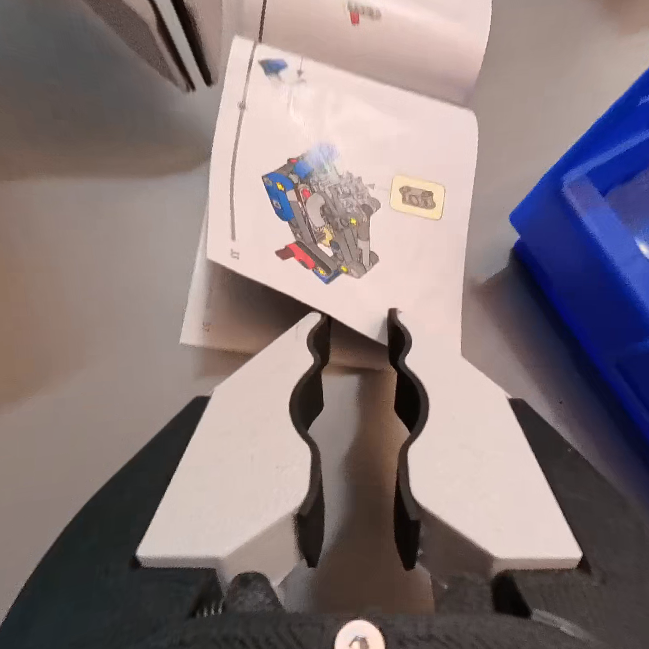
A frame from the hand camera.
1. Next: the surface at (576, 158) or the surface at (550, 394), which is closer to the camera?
It's the surface at (576, 158).
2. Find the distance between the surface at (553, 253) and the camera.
It's roughly 14.8 cm from the lens.
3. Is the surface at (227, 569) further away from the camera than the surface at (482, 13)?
No.
